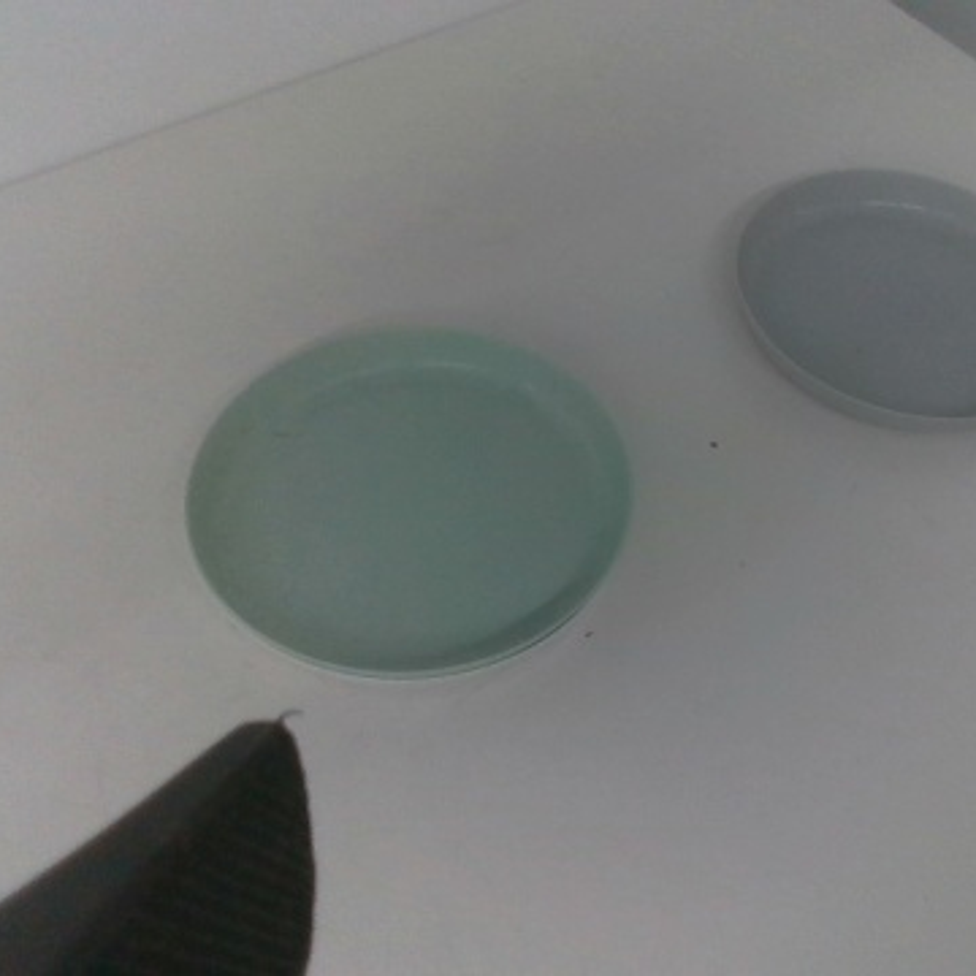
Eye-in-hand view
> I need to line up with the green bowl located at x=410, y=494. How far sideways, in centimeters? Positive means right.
-10.4
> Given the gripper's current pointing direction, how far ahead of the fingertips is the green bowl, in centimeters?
40.4
